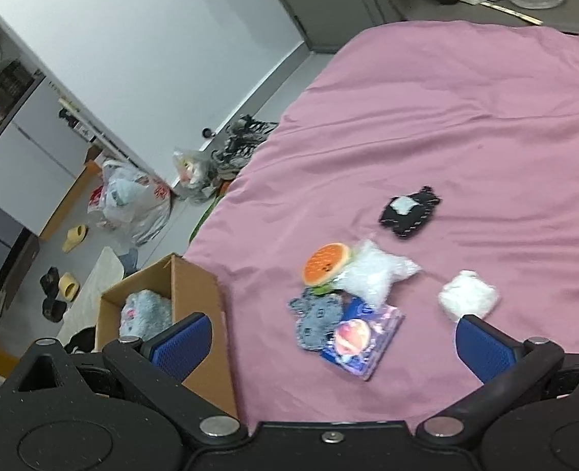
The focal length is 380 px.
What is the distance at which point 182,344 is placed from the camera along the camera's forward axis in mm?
111

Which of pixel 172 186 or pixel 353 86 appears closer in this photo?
pixel 353 86

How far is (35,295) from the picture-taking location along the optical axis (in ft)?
6.47

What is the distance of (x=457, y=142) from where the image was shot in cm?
39.7

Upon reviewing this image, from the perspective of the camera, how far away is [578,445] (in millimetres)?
41

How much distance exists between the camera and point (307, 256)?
1.441 ft

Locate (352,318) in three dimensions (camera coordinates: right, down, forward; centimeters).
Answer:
(5.7, 7.7, 34.5)

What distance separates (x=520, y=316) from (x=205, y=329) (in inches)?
10.09

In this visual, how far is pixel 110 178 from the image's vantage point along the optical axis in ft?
4.67

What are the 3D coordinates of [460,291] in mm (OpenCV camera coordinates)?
(136, 46, 284)

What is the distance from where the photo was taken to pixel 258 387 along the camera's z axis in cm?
38.9

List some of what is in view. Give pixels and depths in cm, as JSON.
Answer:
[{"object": "white soft ball", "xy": [468, 297], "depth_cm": 27.7}, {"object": "packet", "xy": [363, 340], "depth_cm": 32.5}, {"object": "box", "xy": [199, 292], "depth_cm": 43.0}]

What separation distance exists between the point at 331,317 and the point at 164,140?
124.1 centimetres

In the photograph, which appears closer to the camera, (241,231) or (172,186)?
(241,231)

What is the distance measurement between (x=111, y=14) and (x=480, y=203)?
4.314ft

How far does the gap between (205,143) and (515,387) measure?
1.55 metres

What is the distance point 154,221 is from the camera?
1465 mm

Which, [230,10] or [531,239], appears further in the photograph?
[230,10]
